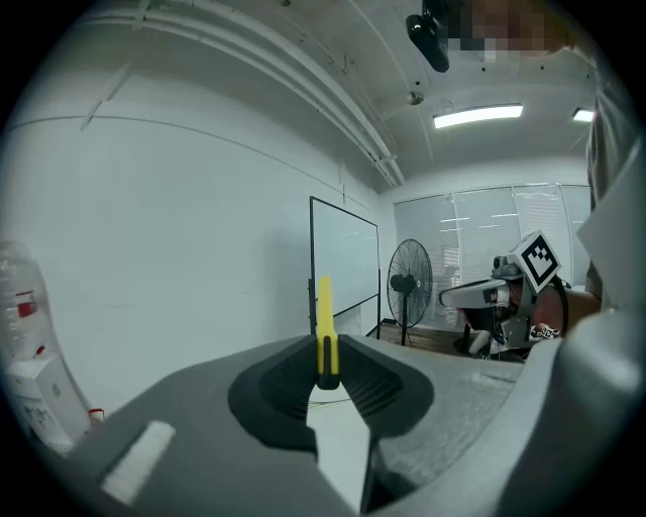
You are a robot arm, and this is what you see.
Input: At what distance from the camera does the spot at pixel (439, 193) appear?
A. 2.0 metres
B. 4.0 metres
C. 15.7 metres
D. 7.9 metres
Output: A
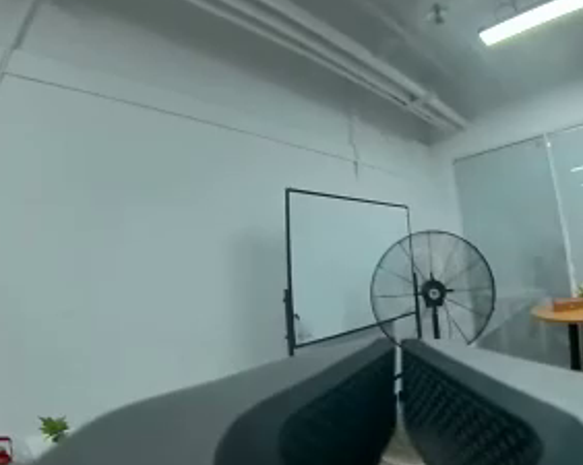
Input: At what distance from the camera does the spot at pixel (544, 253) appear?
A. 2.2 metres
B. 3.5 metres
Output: A
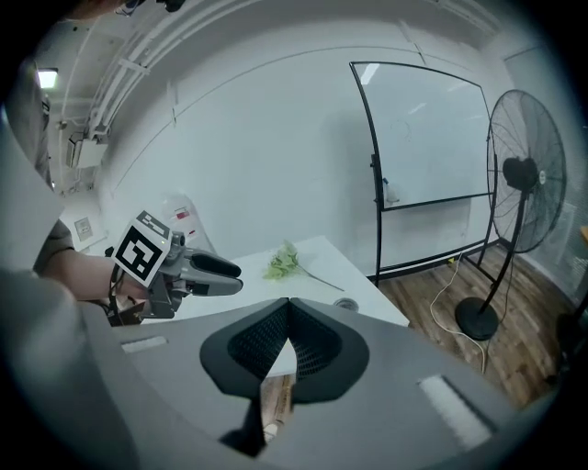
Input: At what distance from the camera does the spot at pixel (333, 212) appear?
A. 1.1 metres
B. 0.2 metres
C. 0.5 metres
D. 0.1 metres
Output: A
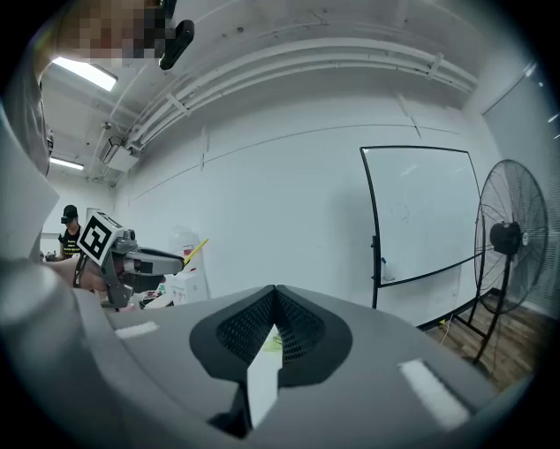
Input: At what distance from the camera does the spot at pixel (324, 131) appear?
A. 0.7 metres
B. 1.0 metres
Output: B
